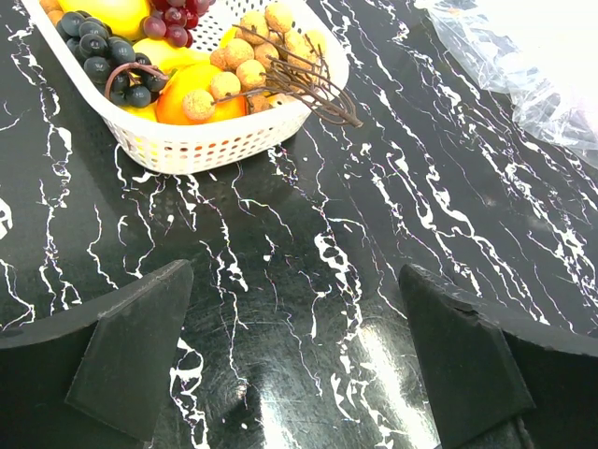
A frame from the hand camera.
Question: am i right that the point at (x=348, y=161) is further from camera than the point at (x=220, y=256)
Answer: yes

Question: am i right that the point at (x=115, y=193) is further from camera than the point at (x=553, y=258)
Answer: no

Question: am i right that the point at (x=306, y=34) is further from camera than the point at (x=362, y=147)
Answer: no

